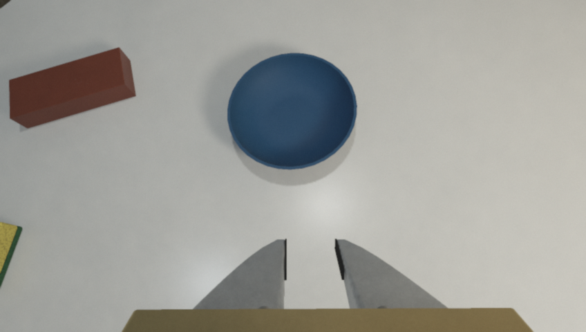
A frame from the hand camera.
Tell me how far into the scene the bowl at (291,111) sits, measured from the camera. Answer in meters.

Somewhere near 0.407 m.

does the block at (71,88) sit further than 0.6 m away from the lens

Nope

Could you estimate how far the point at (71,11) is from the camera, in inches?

I'd say 19.2 in.

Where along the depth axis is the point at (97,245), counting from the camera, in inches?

15.0 in from the camera.

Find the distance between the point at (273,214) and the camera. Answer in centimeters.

The point at (273,214) sits about 37.5 cm away.

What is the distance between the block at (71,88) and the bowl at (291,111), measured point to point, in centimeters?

They're about 24.4 cm apart.

